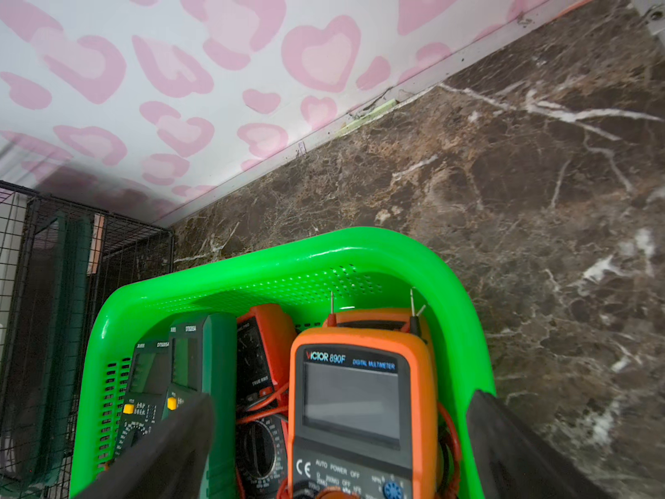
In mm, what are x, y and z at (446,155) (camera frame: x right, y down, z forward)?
(100, -77, 242)

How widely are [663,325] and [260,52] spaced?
343 mm

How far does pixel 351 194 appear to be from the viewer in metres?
0.283

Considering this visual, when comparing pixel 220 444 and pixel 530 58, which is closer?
pixel 220 444

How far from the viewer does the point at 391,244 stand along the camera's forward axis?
0.153 meters

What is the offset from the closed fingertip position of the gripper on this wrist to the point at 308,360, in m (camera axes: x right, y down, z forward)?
(-0.016, 0.009, 0.067)

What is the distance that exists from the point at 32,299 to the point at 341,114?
388 mm

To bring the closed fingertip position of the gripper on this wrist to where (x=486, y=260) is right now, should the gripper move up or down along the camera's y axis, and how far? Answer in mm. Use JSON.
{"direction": "up", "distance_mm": 43}

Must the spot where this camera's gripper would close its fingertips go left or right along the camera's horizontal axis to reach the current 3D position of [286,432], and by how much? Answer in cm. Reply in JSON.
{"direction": "left", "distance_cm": 3.8}

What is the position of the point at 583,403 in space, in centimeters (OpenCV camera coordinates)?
(16.1, 9.2, 17.5)

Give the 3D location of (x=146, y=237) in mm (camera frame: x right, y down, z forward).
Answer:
(-288, -18, 441)

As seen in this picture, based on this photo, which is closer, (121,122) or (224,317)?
(224,317)

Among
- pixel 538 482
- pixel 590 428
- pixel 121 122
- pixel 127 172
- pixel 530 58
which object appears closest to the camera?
pixel 538 482

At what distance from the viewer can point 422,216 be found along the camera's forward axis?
244 mm

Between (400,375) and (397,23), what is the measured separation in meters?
0.262

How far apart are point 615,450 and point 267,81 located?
0.372m

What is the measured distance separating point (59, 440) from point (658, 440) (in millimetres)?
499

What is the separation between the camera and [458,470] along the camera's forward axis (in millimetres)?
134

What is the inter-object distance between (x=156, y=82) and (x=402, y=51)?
0.231 meters

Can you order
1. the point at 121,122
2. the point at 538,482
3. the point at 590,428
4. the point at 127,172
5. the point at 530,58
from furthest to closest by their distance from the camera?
the point at 127,172, the point at 121,122, the point at 530,58, the point at 590,428, the point at 538,482

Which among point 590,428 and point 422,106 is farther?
point 422,106

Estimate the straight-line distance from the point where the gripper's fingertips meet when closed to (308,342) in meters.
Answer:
0.070

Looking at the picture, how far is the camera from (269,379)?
229 millimetres

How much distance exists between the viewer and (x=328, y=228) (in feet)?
0.950

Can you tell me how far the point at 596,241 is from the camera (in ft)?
0.604

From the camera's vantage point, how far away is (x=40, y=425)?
0.287m

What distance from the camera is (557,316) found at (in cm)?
18.8
